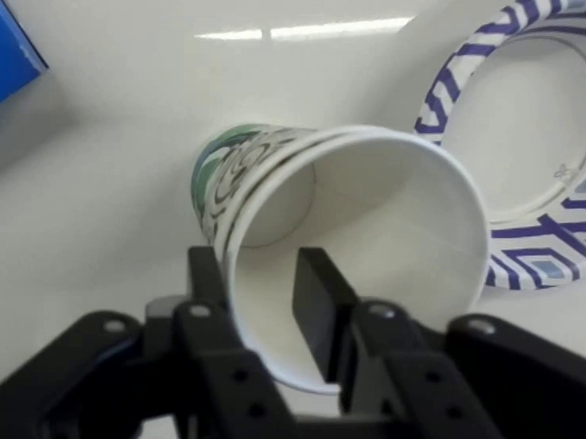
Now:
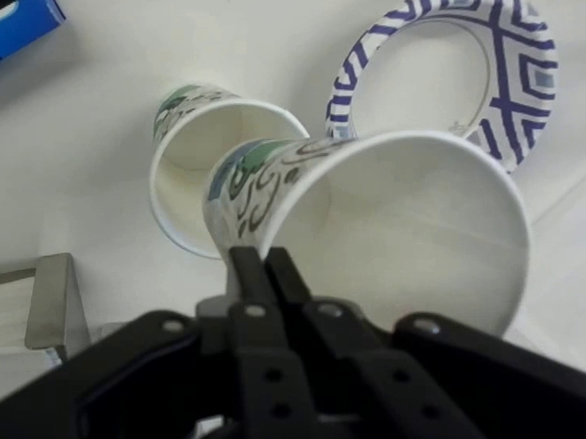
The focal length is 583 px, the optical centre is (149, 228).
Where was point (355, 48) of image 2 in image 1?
[441, 77]
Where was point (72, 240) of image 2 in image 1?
hidden
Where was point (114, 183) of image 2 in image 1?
[126, 280]
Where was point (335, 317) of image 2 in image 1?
on the gripper
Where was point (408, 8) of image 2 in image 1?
[508, 18]
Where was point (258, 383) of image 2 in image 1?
on the gripper
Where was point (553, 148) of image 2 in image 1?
out of view
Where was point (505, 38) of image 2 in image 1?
out of view
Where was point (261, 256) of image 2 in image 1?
on the gripper
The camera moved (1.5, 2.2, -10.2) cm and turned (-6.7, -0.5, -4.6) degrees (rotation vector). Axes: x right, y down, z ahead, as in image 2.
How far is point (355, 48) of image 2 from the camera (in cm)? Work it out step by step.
Same point in image 1: (441, 77)
Lens distortion: small
Without the rotation = (441, 77) rotated by (6.7, 0.5, 4.6) degrees = (473, 26)
Shift in x = 473 − 355 = 118 px
Pixels from centre = 473 − 149 = 324 px
Depth = (focal length × move right − pixels from centre × move ahead) / shift = (583 × 1.5 − 324 × (-10.2)) / 118 = (874.5 − (-3304.8)) / 118 = 4179.3 / 118 = 35.4 cm
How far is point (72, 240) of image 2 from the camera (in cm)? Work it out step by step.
Same point in image 1: hidden, so can't triangulate
Estimated depth ≈ 42.8 cm
